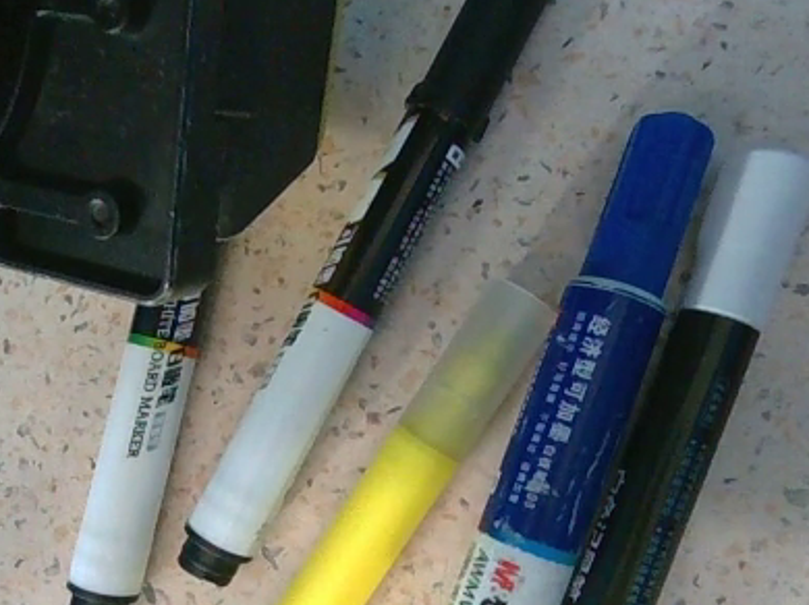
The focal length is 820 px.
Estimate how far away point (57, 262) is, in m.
0.102
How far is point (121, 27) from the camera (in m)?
0.090
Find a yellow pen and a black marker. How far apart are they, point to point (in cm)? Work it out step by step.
Yellow pen: at (496, 344), depth ≈ 15.9 cm
Black marker: at (756, 218), depth ≈ 14.3 cm
Offset in the image plane ≈ 4.8 cm
Depth offset = 15.9 - 14.3 = 1.6 cm
Straight-line distance = √(offset in the image plane² + depth offset²) = √(4.8² + 1.6²) = 5.1 cm
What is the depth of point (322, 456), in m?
0.180
